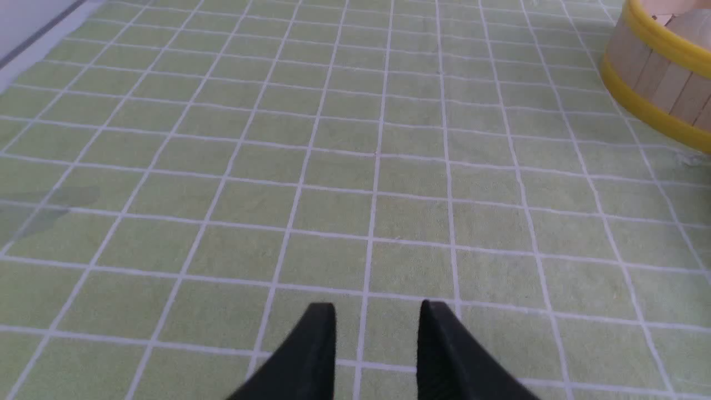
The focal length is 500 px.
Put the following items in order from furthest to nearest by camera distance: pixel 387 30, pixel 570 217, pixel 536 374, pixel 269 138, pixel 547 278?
pixel 387 30 > pixel 269 138 > pixel 570 217 > pixel 547 278 > pixel 536 374

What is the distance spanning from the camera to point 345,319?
9.87 inches

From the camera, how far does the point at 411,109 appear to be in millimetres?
402

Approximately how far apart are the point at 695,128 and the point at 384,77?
0.808 ft

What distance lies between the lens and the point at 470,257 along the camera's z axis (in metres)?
0.287

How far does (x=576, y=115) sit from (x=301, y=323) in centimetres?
37.6

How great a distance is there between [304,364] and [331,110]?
0.326m

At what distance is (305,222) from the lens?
0.300m

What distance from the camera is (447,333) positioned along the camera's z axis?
3.85 inches

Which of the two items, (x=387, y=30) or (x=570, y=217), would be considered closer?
(x=570, y=217)

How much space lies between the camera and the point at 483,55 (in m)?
0.482

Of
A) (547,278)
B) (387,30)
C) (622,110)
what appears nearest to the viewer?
(547,278)

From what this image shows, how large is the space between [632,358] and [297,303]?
16.6 centimetres

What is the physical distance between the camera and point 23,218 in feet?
0.946

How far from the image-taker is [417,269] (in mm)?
278

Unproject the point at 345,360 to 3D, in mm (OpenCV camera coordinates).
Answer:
(-6, 72, 234)

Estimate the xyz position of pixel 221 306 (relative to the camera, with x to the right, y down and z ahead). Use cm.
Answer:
(-6.9, 5.0, 25.2)

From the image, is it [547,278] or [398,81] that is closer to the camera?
[547,278]

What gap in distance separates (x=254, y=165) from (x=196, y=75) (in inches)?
5.27

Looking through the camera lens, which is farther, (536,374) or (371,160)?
(371,160)

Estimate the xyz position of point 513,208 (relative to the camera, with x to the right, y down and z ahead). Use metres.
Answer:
(0.099, 0.001, 0.321)

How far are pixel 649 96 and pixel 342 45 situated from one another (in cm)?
26.8

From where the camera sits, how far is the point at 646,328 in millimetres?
258
